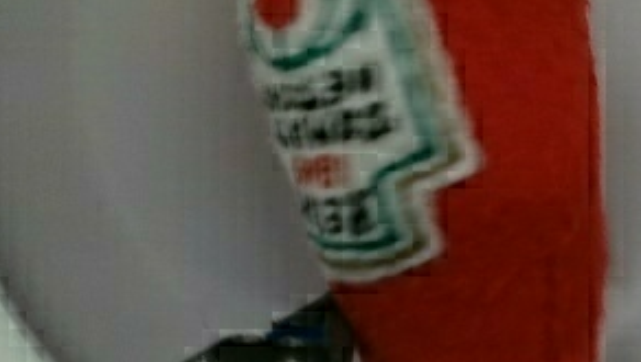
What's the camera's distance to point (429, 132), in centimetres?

about 13.4 centimetres

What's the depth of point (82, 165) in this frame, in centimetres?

about 18.5 centimetres

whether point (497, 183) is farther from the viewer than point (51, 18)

no

